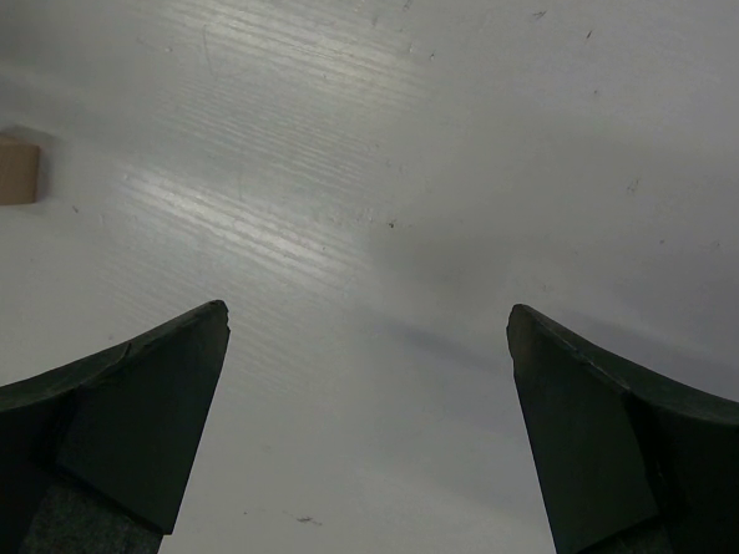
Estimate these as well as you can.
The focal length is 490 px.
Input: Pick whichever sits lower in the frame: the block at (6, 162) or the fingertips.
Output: The fingertips.
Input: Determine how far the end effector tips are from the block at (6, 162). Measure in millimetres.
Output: 201 millimetres.
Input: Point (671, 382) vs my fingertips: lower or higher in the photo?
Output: Lower.
